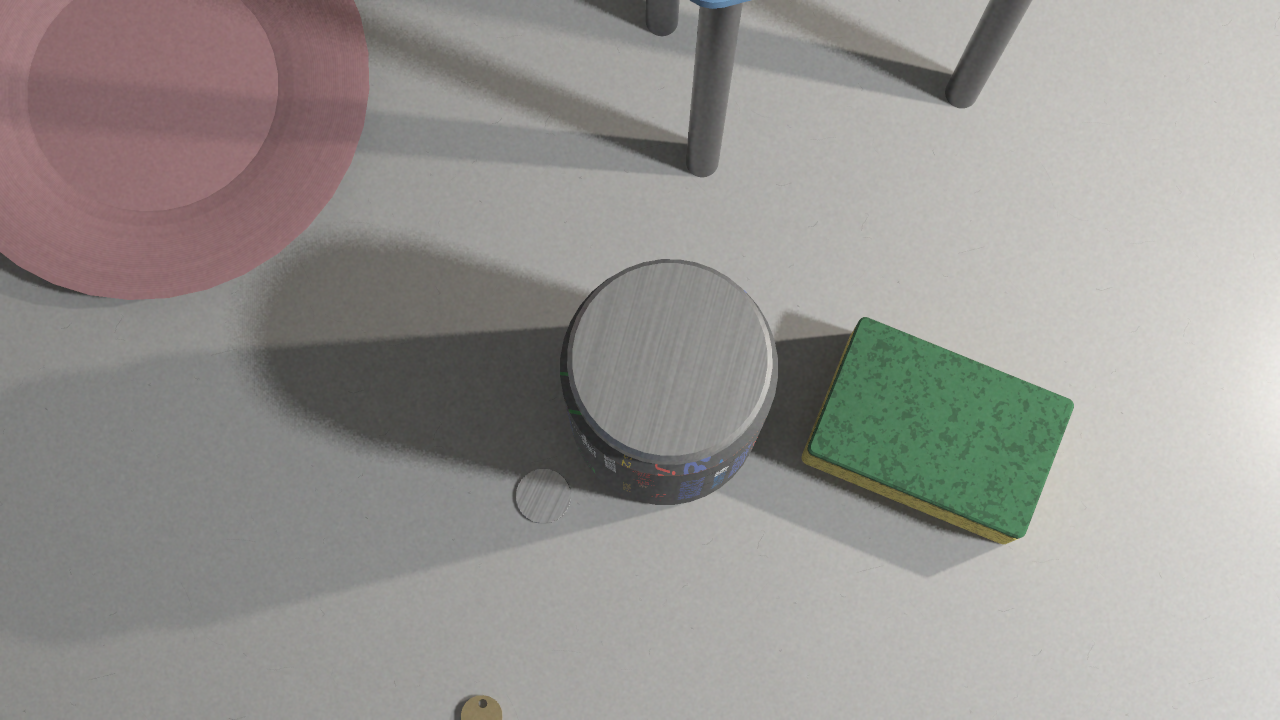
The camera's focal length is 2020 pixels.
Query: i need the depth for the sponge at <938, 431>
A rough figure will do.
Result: 87 cm
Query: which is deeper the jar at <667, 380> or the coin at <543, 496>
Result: the coin
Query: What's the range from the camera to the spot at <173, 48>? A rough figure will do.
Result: 94 cm
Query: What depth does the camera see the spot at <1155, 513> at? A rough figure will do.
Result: 91 cm
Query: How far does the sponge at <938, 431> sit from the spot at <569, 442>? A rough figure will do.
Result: 17 cm
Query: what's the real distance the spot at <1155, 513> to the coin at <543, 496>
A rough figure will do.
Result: 27 cm
